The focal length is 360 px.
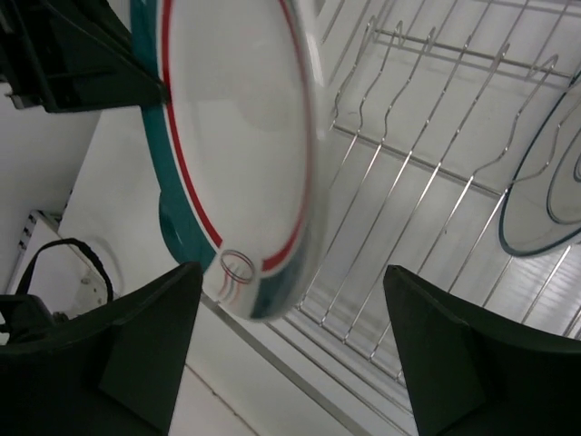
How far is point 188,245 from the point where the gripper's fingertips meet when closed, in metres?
0.12

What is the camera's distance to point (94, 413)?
0.07 m

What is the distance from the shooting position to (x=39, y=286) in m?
0.67

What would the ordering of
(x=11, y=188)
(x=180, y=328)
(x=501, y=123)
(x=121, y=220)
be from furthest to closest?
(x=11, y=188) → (x=121, y=220) → (x=501, y=123) → (x=180, y=328)

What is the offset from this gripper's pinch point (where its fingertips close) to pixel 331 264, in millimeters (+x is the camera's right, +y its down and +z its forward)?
(41, 25, 247)

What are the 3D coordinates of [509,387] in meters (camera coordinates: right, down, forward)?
(0.039, 0.030, 0.065)

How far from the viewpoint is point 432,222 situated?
350mm

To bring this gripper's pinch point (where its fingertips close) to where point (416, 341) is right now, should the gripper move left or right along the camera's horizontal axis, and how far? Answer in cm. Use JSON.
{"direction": "right", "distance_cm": 4.1}

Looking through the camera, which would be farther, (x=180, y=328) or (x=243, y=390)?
(x=243, y=390)

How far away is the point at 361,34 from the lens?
406 mm

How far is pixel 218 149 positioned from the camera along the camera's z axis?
193mm

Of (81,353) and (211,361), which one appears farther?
(211,361)

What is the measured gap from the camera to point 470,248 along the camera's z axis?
13.04 inches

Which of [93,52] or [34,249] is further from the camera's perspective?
[34,249]

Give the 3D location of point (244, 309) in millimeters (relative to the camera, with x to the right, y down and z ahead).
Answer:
(-28, 47, 193)

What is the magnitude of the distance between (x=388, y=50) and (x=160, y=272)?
420 millimetres

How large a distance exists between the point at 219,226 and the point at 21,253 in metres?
0.76

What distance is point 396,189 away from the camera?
37.0cm

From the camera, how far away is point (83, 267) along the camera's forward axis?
60.7cm

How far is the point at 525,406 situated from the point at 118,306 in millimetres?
95

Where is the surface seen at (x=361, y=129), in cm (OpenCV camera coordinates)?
(7.2, -10.3, 39.5)

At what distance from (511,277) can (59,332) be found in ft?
1.11

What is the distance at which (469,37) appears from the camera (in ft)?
1.13

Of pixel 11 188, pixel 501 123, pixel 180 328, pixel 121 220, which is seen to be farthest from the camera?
pixel 11 188

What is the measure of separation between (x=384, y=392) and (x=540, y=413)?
0.33m

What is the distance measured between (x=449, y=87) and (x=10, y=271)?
35.30 inches

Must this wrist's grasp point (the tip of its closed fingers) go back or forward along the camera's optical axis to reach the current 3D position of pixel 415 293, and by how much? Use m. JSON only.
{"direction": "back", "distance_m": 0.035}
